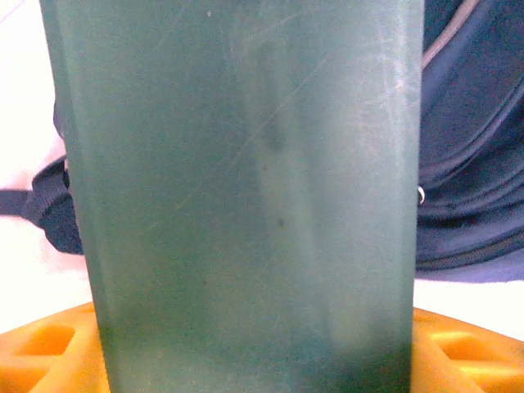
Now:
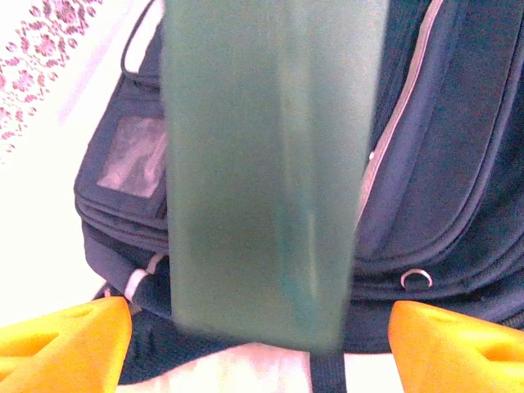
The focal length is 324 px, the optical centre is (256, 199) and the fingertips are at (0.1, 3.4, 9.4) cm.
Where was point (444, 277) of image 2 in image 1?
[435, 198]
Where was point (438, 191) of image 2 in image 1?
[460, 116]
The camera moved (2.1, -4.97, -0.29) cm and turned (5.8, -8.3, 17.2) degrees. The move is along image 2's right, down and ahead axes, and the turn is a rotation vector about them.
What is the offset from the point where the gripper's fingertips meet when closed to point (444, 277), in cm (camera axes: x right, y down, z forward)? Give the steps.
Match in image 1: (435, 198)
Lens distortion: small
Corrected for the turn = (435, 198) rotated by (-5.8, 8.3, -17.2) degrees = (496, 166)
Parallax in y = 166 - 277 = -111 px
Pixels from centre = 166 - 199 = -33 px
Depth = (focal length × move down - pixels from centre × move ahead) / parallax = (324 × (-4.97) - (-33) × (-0.29)) / (-111) = (-1610.28 - 9.57) / (-111) = -1619.85 / (-111) = 14.6 cm
Right of the camera ≈ 8.6 cm
Down from the camera ≈ 3.6 cm
Offset = (right, down, depth) - fingertips = (8.6, 3.6, 14.6) - (0.1, 3.4, 9.4) = (8.5, 0.2, 5.2) cm
Between the fingers? no
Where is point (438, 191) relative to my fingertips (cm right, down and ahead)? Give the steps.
Match in image 1: (460, 116)
Lens distortion: small
Corrected for the turn = (460, 116) rotated by (-5.8, 8.3, -17.2) degrees = (491, 76)
Parallax in y = 76 - 191 = -115 px
Pixels from centre = 76 - 199 = -123 px
Depth = (focal length × move down - pixels from centre × move ahead) / parallax = (324 × (-4.97) - (-123) × (-0.29)) / (-115) = (-1610.28 - 35.67) / (-115) = -1645.95 / (-115) = 14.3 cm
Right of the camera = (x - centre x) × depth / focal length = (438 - 256) × 14.3 / 324 = 8.0 cm
Down from the camera = (y - centre y) × depth / focal length = (191 - 199) × 14.3 / 324 = -0.4 cm
Offset = (right, down, depth) - fingertips = (8.0, -0.4, 14.3) - (0.1, 3.4, 9.4) = (7.9, -3.8, 4.9) cm
Between the fingers? no
